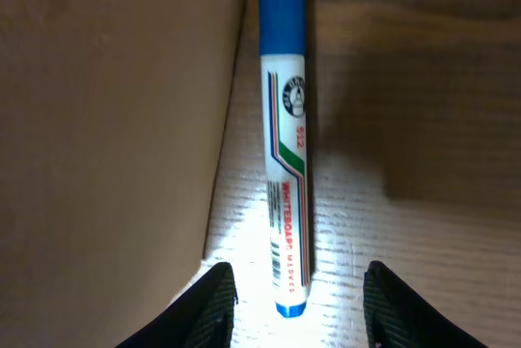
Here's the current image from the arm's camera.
<question>Please state the horizontal and vertical adjustment that aligns the gripper's axis with the blue pen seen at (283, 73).
A) left by 0.2 in / up by 2.3 in
B) left by 0.2 in / down by 2.3 in</question>
<answer>A)</answer>
<question>So how far away from us is the blue pen in this picture?
A) 4.0 in
B) 6.9 in</question>
<answer>A)</answer>
